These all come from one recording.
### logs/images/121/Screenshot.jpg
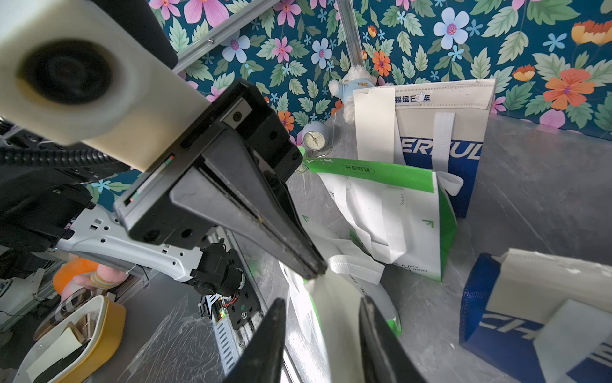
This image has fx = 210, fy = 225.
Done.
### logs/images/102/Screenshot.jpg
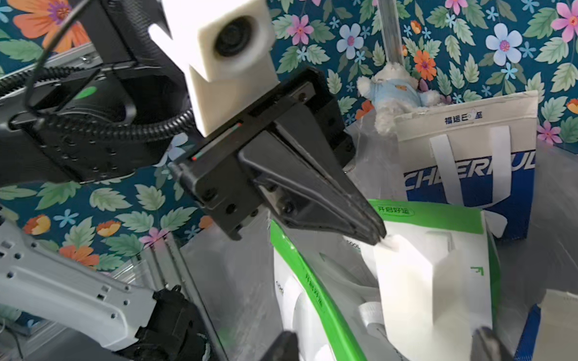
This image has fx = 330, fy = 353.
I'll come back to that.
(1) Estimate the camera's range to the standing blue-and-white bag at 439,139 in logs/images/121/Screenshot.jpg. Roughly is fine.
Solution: Approximately 13 in.
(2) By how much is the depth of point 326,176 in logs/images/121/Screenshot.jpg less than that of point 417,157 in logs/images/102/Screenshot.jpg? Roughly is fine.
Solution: 4 in.
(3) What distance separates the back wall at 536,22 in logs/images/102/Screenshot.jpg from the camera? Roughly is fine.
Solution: Approximately 20 in.
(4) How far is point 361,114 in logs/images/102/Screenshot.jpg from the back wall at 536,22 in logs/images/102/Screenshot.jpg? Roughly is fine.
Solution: Approximately 21 in.
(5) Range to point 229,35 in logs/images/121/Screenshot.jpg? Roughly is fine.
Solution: Approximately 23 in.
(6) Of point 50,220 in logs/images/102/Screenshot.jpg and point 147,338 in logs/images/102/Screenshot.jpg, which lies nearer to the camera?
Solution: Point 147,338 in logs/images/102/Screenshot.jpg.
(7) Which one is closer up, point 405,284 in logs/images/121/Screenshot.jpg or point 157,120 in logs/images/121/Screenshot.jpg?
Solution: Point 157,120 in logs/images/121/Screenshot.jpg.
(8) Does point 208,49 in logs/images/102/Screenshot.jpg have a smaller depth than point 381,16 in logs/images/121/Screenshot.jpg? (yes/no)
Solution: Yes.
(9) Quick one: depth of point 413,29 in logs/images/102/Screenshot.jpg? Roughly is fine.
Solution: Approximately 31 in.
